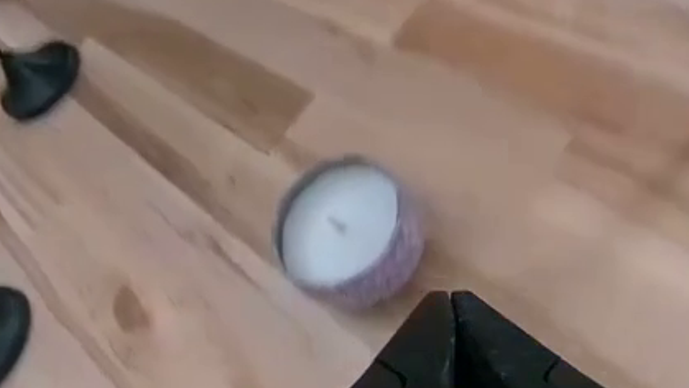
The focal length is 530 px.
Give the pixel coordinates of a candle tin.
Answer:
[347,232]

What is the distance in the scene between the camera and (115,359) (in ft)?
0.92

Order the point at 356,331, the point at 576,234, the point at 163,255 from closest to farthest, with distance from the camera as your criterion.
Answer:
1. the point at 576,234
2. the point at 356,331
3. the point at 163,255

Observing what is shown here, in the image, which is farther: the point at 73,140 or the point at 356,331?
the point at 73,140

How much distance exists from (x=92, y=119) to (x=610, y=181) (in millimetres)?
332

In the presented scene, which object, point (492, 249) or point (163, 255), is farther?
point (163, 255)

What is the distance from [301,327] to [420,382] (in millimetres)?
179

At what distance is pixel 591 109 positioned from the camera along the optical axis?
219 mm

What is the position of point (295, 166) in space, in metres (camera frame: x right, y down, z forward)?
(-0.024, -0.014, 0.281)

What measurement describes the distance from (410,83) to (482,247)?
98mm

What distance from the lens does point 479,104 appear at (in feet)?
0.81

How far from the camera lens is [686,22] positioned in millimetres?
216

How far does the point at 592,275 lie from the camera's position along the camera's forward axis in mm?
191

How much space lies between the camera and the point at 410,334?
8.1 centimetres

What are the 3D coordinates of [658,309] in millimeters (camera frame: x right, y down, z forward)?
(112, 41, 175)

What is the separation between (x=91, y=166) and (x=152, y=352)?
14.6 centimetres

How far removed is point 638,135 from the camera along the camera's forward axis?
205 millimetres

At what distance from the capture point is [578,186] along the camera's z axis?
208 millimetres
